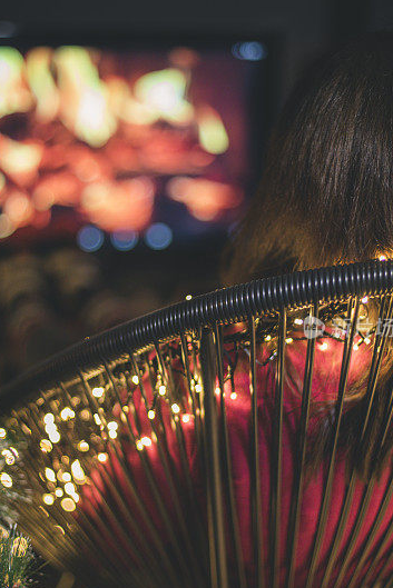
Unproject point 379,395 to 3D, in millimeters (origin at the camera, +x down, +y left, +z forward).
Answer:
(95, -172, 753)

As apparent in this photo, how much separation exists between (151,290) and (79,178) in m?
0.48

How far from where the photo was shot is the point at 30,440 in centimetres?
86

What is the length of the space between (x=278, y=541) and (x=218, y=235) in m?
2.32

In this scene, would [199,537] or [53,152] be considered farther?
[53,152]

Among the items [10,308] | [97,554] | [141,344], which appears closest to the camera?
[141,344]

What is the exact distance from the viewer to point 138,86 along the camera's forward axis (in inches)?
112

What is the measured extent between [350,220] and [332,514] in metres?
0.31

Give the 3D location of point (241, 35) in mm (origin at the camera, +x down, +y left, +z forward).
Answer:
(-922, -158, 2897)

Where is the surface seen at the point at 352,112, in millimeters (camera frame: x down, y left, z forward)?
(-191, -164, 856)

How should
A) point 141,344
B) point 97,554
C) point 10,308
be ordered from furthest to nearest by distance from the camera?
1. point 10,308
2. point 97,554
3. point 141,344

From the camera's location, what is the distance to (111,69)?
9.27 ft

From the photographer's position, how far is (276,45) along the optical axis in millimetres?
2950

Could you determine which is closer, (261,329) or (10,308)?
(261,329)

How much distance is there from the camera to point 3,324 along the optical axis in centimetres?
276

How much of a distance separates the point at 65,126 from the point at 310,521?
223 centimetres

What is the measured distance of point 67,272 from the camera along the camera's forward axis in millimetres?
2816

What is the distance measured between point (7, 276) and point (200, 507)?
211cm

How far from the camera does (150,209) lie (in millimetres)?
2952

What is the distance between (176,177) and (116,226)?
0.93 feet

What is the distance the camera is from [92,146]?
9.35 ft

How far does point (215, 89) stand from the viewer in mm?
2921

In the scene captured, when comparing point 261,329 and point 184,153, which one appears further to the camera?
point 184,153
